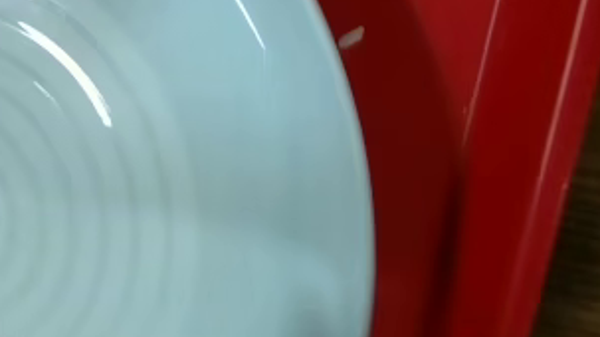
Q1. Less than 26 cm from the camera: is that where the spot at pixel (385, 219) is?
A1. yes

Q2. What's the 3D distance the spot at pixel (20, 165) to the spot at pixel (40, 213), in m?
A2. 0.011 m

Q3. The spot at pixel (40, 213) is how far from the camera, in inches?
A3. 5.2 in

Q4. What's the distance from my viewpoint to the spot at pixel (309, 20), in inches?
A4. 4.1 in

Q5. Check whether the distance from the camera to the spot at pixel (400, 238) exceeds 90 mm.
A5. yes

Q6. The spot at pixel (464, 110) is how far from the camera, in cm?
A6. 11.3 cm

